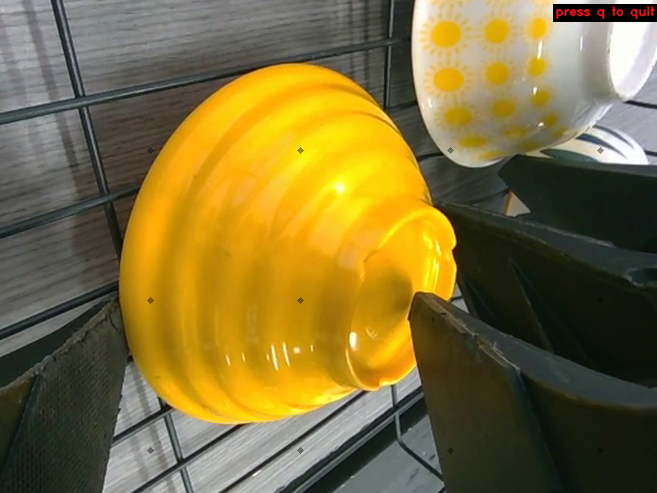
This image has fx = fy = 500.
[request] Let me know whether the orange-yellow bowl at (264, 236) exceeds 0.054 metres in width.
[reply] yes
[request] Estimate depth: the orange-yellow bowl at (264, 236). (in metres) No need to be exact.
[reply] 0.12 metres
